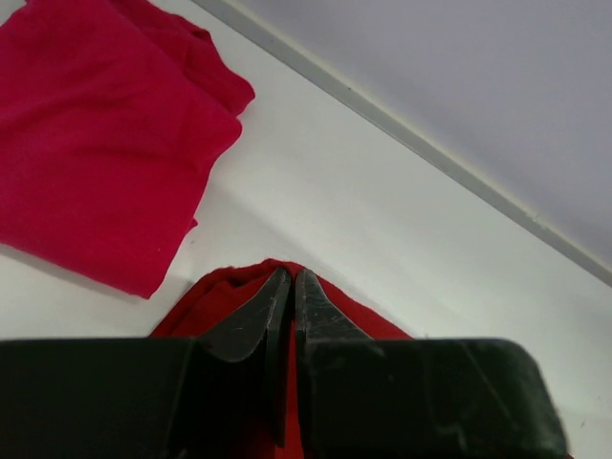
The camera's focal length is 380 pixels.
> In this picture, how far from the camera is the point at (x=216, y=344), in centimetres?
Measured from the camera, the point at (x=216, y=344) is 7.4 centimetres away.
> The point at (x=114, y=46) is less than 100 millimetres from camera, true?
no
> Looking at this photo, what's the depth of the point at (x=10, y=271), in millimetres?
Along the camera's viewing axis, the point at (x=10, y=271) is 219 millimetres out.
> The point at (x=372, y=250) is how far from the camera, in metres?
In this image, the depth of the point at (x=372, y=250) is roughly 0.336 metres.
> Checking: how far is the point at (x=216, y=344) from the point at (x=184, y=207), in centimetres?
The point at (x=216, y=344) and the point at (x=184, y=207) are 18.8 centimetres apart.
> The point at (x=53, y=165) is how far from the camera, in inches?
The estimated depth of the point at (x=53, y=165) from the camera is 7.8 inches.
